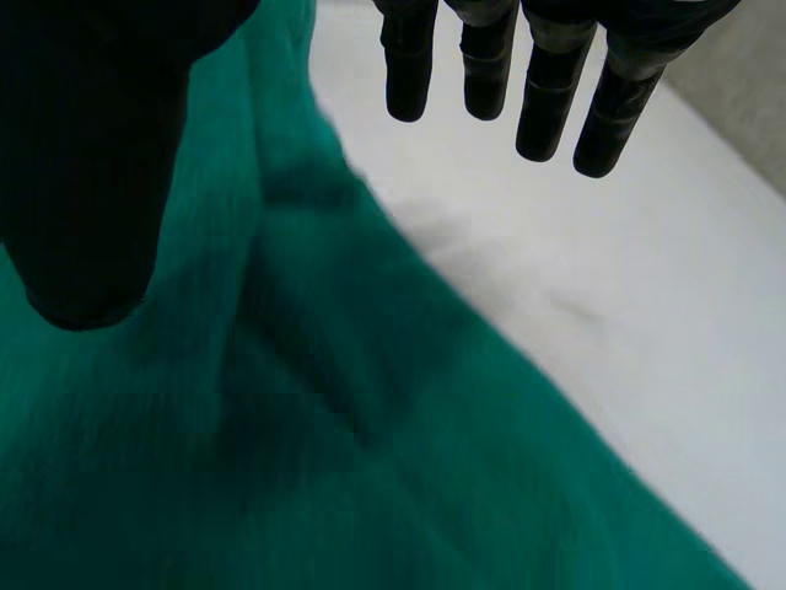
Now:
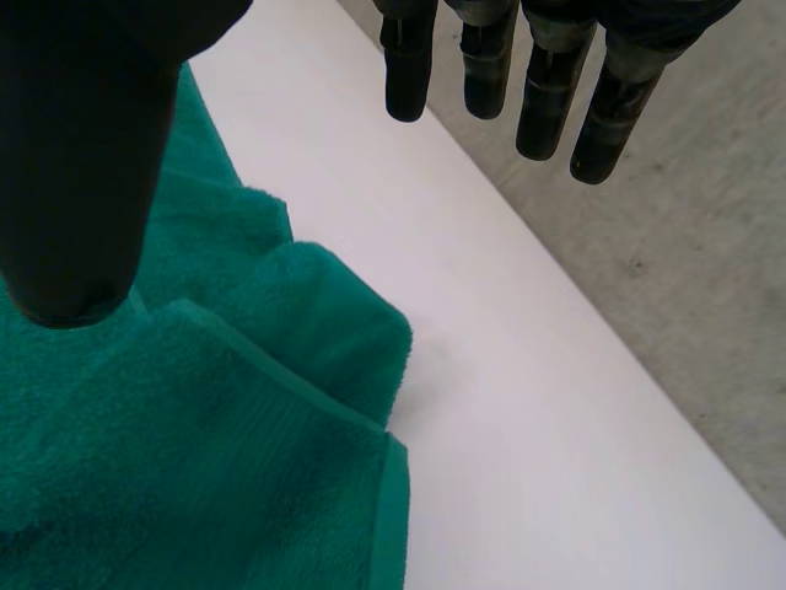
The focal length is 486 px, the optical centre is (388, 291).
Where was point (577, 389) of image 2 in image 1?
[764, 252]
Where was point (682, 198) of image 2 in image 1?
out of view
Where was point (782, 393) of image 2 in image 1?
out of view
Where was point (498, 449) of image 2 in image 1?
[708, 296]
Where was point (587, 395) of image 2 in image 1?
[774, 258]
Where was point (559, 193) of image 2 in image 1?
[724, 58]
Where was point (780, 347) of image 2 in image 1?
out of view
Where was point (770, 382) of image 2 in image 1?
out of view
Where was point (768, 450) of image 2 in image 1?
out of view
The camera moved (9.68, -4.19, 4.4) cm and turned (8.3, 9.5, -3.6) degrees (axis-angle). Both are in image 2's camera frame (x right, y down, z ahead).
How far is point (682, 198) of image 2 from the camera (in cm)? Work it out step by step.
Same point in image 1: out of view, so can't triangulate
Depth ≈ 56.2 cm
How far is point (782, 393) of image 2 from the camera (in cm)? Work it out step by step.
Same point in image 1: out of view, so can't triangulate
Depth ≈ 52.8 cm
